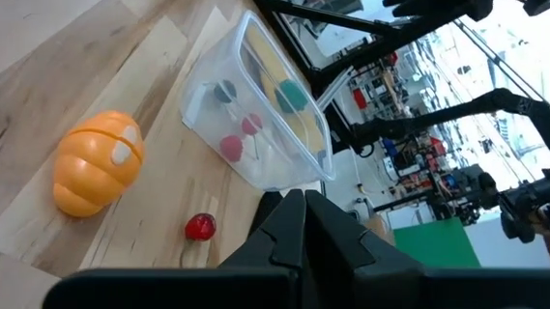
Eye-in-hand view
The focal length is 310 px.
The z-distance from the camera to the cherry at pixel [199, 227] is 0.235 m.
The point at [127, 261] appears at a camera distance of 0.192 m.
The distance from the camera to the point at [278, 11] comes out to 0.657 m.
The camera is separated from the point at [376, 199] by 3.915 m.
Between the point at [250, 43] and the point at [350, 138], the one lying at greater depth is the point at [350, 138].
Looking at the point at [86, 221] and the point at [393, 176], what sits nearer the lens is the point at [86, 221].
